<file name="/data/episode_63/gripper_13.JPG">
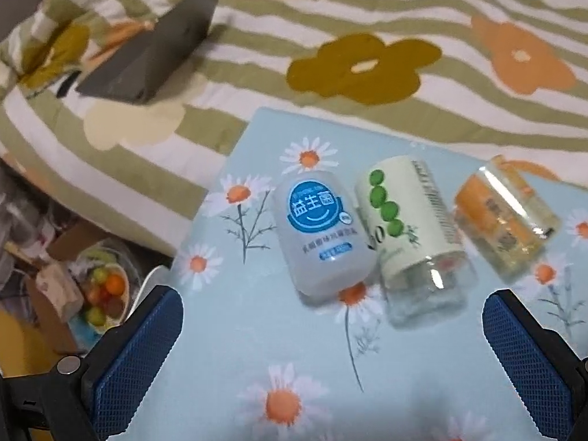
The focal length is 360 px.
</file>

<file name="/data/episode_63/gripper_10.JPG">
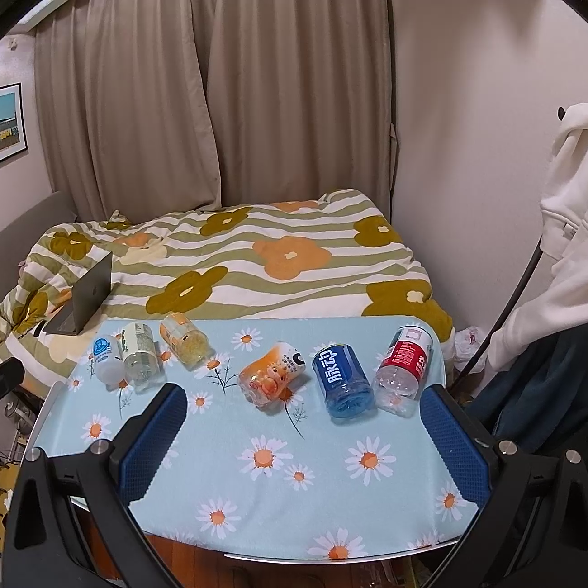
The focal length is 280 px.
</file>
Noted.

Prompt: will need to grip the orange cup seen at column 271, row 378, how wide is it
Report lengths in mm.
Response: 53

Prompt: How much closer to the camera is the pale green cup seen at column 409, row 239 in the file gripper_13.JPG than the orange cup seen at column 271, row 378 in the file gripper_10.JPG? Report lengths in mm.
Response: 128

